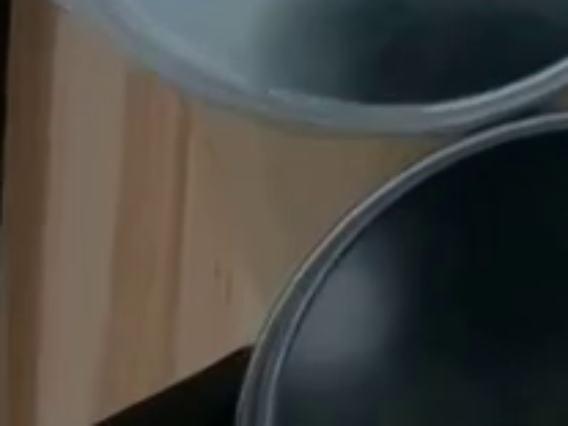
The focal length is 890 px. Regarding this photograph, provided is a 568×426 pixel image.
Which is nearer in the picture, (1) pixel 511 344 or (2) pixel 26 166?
(1) pixel 511 344

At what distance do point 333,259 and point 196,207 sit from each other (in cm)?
24.8

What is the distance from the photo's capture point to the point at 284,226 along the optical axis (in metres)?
0.17

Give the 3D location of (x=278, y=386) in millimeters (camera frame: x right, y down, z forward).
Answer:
(0, 16, 83)

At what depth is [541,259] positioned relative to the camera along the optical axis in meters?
0.08

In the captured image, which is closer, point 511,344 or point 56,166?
point 511,344

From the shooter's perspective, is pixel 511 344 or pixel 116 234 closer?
pixel 511 344

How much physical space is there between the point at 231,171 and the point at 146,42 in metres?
0.10

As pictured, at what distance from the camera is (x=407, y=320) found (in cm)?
8.1

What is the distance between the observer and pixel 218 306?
13.05 inches

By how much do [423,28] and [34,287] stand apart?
0.963ft

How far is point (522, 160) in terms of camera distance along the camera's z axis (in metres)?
0.08

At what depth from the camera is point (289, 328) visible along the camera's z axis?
84 mm

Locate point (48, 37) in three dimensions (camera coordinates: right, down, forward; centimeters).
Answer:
(-7.6, -5.8, 32.9)

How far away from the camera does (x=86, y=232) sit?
13.27 inches

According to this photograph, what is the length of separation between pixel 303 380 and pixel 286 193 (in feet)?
0.29

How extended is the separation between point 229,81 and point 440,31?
1.7 cm

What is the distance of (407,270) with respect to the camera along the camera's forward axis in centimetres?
8.1

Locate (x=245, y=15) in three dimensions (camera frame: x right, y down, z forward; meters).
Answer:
(-0.003, -0.015, 0.073)

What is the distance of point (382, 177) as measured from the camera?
16.5cm

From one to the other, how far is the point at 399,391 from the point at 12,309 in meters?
0.29
